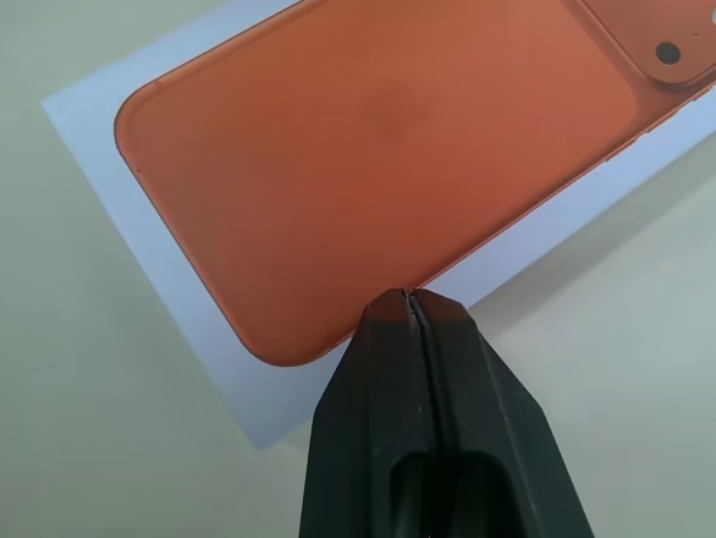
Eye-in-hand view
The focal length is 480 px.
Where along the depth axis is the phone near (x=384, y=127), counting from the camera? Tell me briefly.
Maybe 11.4 centimeters.
